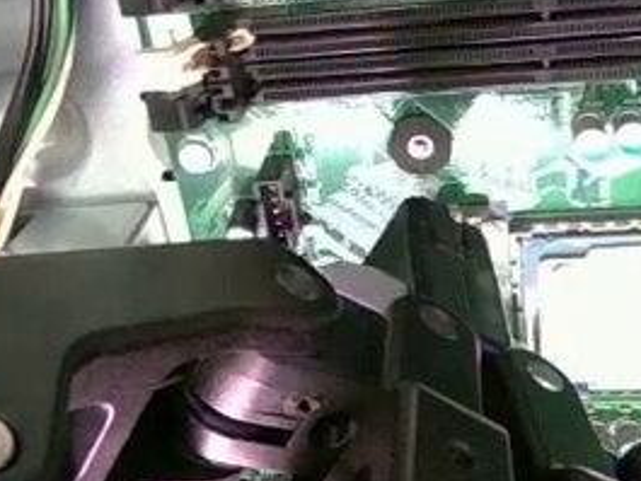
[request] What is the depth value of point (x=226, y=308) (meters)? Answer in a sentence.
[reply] The z-distance from the camera to point (x=226, y=308) is 0.102 m.
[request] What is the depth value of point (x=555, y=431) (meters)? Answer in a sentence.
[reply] The z-distance from the camera to point (x=555, y=431) is 0.113 m.
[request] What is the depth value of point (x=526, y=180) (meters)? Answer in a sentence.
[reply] The z-distance from the camera to point (x=526, y=180) is 0.184 m.
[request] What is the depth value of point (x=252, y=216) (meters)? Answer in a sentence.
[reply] The z-distance from the camera to point (x=252, y=216) is 0.194 m.
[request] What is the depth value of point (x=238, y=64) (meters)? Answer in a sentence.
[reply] The z-distance from the camera to point (x=238, y=64) is 0.171 m.
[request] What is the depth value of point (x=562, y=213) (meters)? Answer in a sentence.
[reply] The z-distance from the camera to point (x=562, y=213) is 0.186 m.
